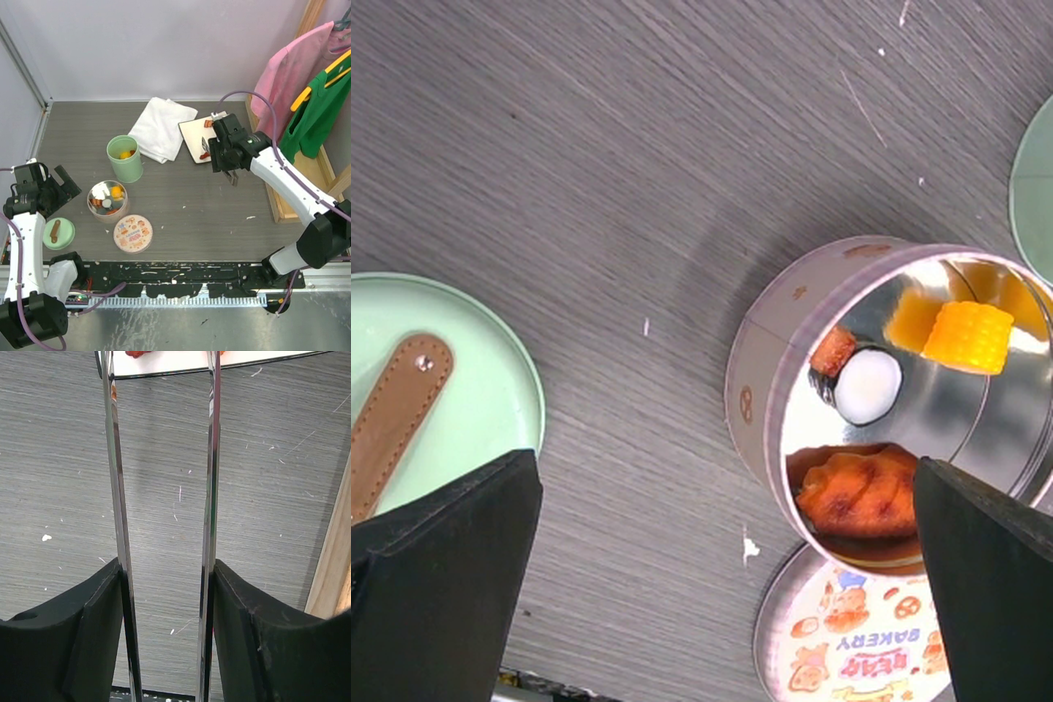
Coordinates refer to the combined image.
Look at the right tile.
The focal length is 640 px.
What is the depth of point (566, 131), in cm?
23.5
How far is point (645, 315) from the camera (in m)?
0.263
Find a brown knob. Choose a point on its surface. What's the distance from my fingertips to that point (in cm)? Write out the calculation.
Where the fingertips would meet: at (724, 466), depth ≈ 14.9 cm
Brown knob: at (376, 407), depth ≈ 21.1 cm
Forward = object depth - fingertip depth = 21.1 - 14.9 = 6.2 cm
Right of the fingertips ≈ -11.7 cm
Down from the fingertips ≈ -1.2 cm
Distance = sqrt(forward^2 + right^2 + down^2) = sqrt(6.2^2 + (-11.7)^2 + (-1.2)^2) = 13.3 cm
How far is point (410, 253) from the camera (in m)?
0.230
